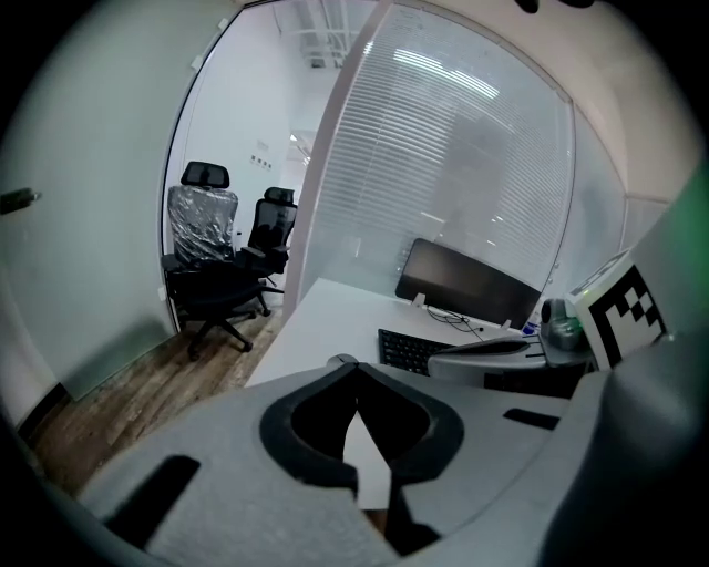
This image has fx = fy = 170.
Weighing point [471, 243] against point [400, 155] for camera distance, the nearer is point [400, 155].
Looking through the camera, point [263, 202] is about 1549 mm away.
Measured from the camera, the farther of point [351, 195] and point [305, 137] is point [305, 137].
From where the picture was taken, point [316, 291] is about 529 mm away.
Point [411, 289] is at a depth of 621 mm.
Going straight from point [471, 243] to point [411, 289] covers 320 mm.
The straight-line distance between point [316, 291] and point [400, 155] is 568 mm.
